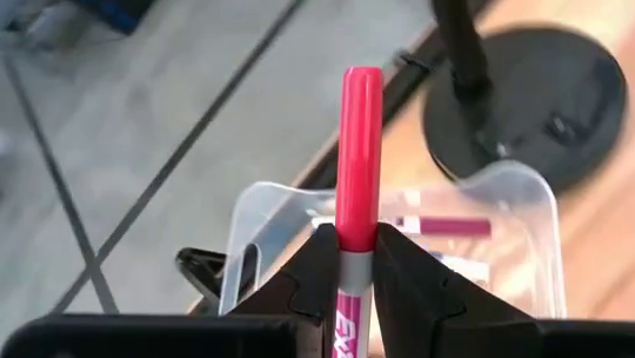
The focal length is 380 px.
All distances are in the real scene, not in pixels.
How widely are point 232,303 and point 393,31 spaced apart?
4.327 feet

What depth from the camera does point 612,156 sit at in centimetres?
24.4

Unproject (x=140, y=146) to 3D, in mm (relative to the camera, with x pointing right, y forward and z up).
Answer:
(-857, 1842, 157)

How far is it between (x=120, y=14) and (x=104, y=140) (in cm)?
76.9

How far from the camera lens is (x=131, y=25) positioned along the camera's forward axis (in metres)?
2.26

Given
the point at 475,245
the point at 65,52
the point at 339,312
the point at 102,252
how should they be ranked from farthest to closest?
1. the point at 65,52
2. the point at 102,252
3. the point at 475,245
4. the point at 339,312

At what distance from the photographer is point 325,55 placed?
4.887ft

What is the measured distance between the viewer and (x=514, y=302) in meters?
0.24

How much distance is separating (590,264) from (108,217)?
6.289ft

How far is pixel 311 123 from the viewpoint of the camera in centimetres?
140.0

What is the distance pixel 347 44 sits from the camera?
145.7 cm

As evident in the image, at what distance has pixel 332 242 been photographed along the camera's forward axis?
93 millimetres

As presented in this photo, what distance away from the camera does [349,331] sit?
0.10m

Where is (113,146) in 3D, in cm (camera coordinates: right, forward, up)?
(-104.7, 195.0, 16.6)

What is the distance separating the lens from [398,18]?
1.39 metres

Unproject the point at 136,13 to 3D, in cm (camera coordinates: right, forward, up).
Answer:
(-107.0, 224.0, 98.0)

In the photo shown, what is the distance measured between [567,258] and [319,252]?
22.9cm

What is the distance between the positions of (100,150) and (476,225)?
2150 mm

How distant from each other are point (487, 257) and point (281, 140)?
1219mm

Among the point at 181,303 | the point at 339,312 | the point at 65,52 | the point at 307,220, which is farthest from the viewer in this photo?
the point at 65,52

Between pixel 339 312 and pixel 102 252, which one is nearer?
pixel 339 312

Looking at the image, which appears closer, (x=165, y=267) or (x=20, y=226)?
(x=165, y=267)

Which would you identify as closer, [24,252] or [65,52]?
[24,252]
